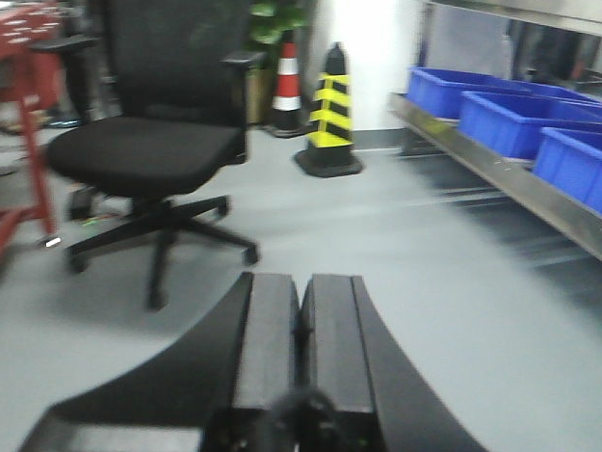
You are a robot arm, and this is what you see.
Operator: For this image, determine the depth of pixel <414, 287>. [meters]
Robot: 1.631 meters
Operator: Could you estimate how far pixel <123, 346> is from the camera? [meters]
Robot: 1.324 meters
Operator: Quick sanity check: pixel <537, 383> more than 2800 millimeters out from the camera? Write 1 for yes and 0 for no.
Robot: 0
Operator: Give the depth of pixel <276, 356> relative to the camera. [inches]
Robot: 3.6 inches
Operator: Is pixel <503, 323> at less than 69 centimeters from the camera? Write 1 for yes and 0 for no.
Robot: 0
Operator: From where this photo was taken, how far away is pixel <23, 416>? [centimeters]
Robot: 112.5 centimeters
